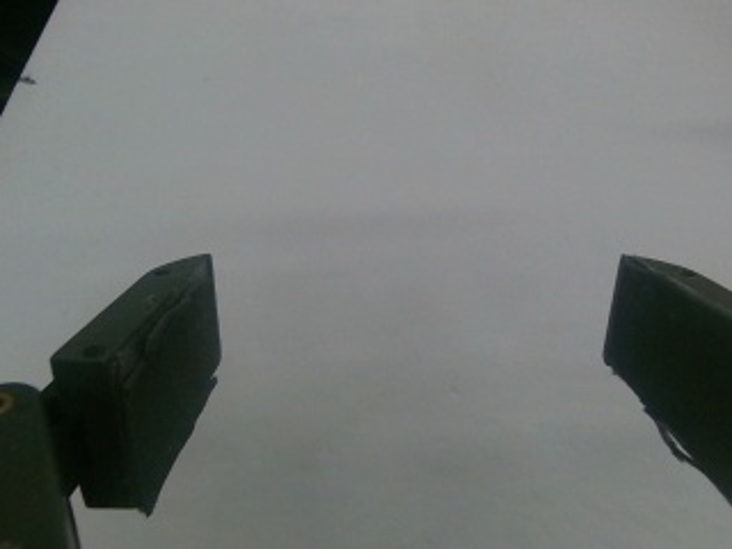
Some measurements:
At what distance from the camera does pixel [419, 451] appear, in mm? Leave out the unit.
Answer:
127
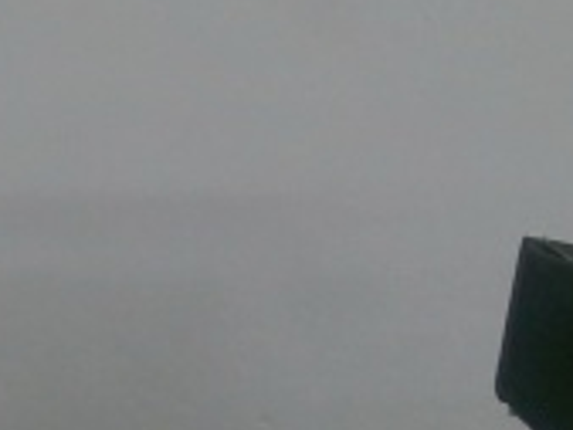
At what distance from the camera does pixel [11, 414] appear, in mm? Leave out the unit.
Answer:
136
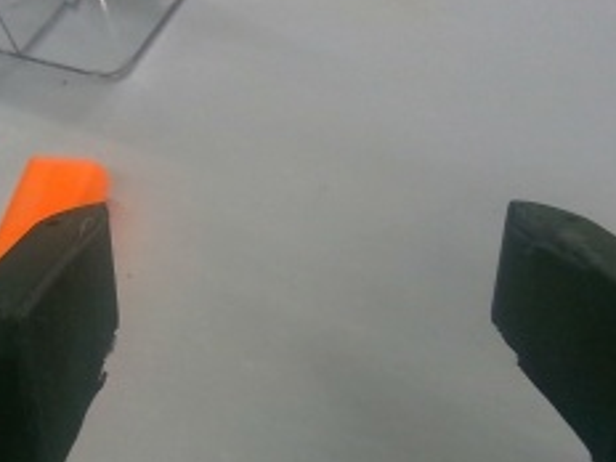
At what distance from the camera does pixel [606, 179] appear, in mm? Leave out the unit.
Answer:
177
